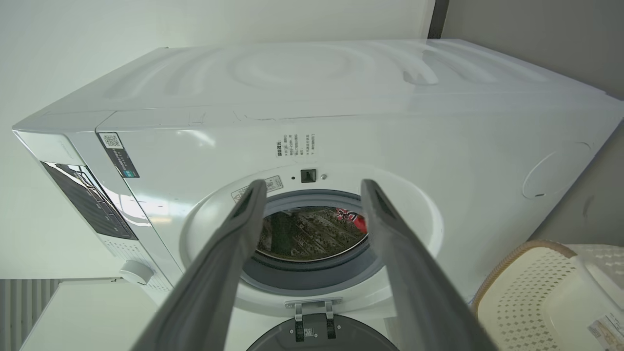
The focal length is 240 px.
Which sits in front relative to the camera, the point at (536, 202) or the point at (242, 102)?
point at (242, 102)
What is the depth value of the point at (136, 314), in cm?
108.7
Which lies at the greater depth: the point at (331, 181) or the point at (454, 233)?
point at (454, 233)
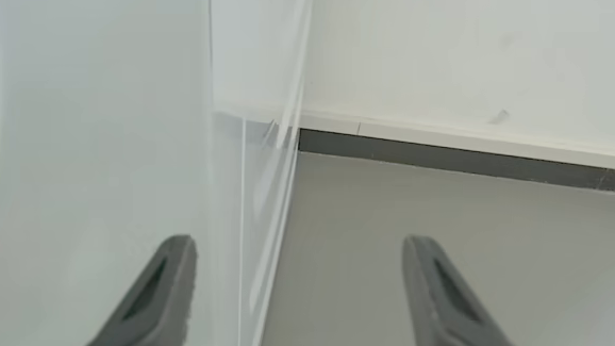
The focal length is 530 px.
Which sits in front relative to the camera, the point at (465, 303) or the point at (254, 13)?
point at (465, 303)
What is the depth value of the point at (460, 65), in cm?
79.6
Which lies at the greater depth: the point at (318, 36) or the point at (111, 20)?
point at (318, 36)
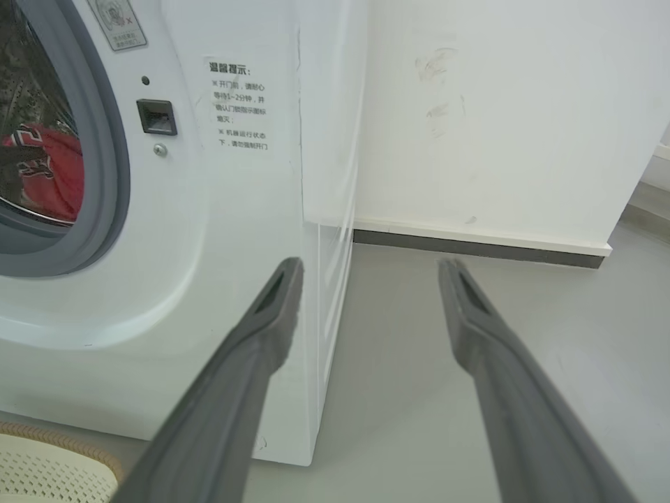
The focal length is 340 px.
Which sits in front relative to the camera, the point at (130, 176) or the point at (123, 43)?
point at (123, 43)
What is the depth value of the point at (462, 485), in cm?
47.8
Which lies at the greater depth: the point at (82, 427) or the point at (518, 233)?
point at (518, 233)
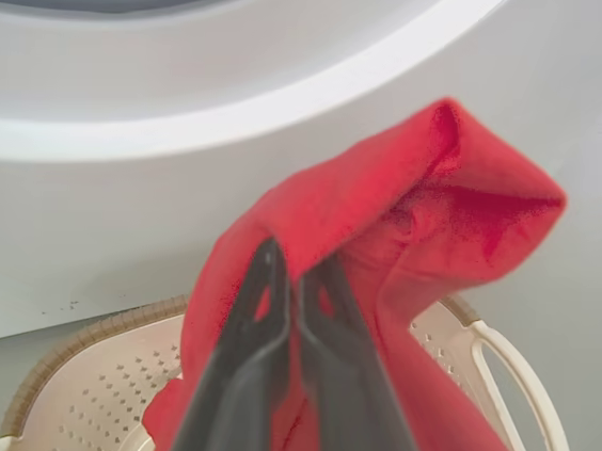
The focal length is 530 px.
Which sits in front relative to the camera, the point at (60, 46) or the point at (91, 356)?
point at (60, 46)
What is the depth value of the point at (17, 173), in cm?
29.6
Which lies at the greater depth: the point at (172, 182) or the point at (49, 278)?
point at (49, 278)
